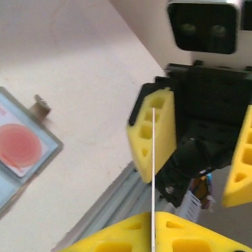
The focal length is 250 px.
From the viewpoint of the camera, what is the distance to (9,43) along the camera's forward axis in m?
0.371

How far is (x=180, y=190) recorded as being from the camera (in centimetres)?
44.2

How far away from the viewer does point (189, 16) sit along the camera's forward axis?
139 mm

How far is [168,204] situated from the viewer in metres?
0.415

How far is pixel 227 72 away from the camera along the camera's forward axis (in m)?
0.172

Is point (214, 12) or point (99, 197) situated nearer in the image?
point (214, 12)

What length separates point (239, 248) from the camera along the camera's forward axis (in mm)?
62

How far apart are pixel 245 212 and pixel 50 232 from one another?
0.496 m

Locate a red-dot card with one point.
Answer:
[8,138]

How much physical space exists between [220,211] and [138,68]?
367 millimetres

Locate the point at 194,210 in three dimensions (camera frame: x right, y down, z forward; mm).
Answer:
(128, 155, 455)

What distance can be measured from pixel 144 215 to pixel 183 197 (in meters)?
0.381

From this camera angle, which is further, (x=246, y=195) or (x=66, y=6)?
(x=66, y=6)

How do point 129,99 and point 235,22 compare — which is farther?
point 129,99

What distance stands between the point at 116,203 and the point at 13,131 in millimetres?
157

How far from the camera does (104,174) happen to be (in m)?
0.359

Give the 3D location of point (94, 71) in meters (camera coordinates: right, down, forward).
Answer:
(-0.056, -0.099, 0.472)

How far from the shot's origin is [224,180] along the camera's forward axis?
1.959ft
